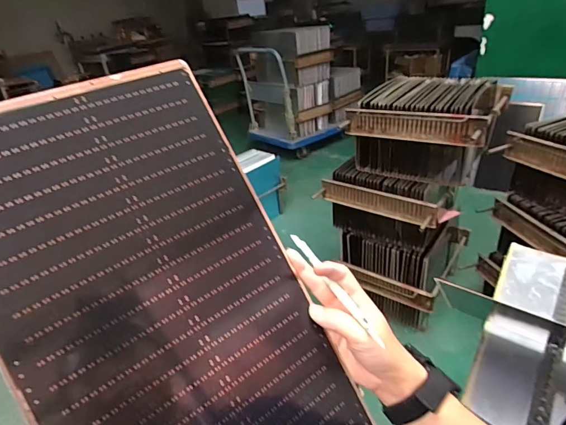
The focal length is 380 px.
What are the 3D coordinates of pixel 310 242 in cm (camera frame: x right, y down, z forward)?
(16.1, 18.3, 227.4)

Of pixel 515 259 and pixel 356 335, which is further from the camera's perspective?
pixel 515 259

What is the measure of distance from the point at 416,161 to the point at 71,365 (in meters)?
1.13

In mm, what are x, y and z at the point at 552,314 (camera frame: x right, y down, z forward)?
(584, 222, 856)

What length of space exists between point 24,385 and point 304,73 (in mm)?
2748

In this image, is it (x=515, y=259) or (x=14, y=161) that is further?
(x=515, y=259)

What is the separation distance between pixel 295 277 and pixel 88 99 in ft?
0.85

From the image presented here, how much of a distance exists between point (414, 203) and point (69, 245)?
1123 millimetres

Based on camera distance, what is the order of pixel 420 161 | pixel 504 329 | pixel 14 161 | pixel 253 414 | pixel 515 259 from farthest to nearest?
pixel 420 161 → pixel 515 259 → pixel 504 329 → pixel 253 414 → pixel 14 161

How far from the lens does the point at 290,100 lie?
273.2cm

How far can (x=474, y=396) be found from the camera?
734mm

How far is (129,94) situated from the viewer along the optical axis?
34.8cm

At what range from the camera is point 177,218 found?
34.2 centimetres

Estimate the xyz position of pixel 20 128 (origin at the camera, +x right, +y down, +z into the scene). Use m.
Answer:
(-0.217, -0.070, 0.300)

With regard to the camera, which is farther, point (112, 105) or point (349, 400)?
point (349, 400)

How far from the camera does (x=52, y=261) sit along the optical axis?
0.945 ft

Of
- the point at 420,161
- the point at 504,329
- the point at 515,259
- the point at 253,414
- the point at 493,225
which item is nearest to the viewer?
the point at 253,414

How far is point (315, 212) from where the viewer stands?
2.28m

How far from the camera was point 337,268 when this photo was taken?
15.04 inches

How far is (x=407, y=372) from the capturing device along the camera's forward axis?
375mm

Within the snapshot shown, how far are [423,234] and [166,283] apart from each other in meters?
1.14

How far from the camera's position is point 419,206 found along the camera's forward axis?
124.0cm

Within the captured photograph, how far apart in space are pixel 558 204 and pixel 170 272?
1.28 m
